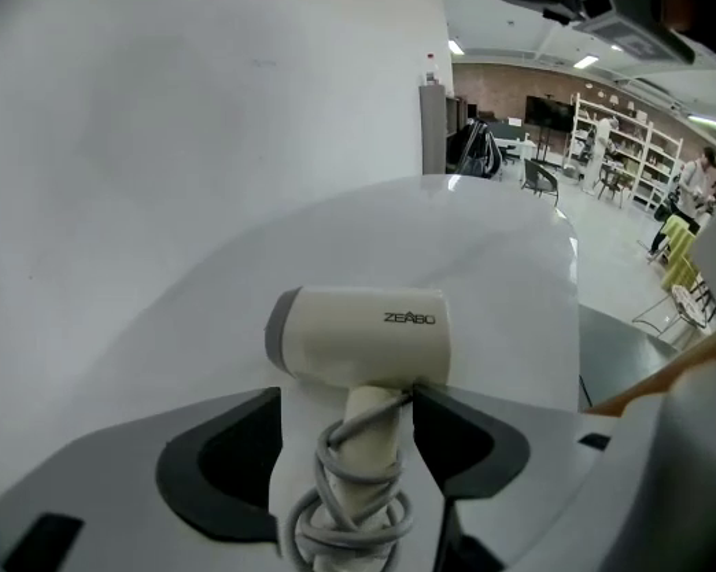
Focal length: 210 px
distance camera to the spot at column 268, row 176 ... 37.0 centimeters
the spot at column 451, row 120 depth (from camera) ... 85.7 centimeters
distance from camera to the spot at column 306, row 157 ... 42.7 centimeters
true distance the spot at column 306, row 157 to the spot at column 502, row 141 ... 271.8 centimeters
